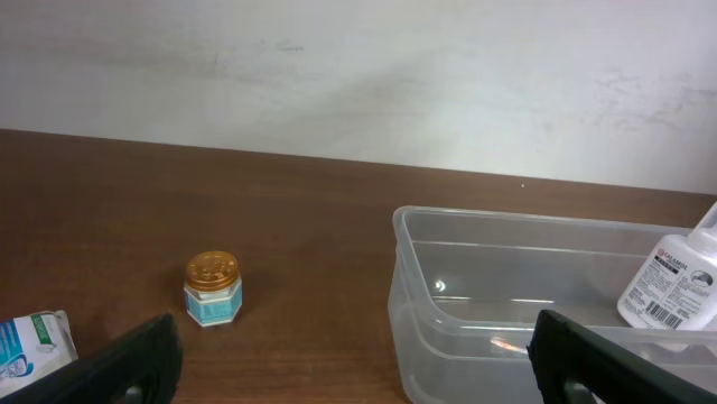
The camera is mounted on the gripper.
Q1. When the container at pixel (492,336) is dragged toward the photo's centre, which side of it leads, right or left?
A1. left

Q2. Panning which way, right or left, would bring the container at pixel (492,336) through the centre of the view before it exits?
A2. right

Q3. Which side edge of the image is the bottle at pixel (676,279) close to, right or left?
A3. right

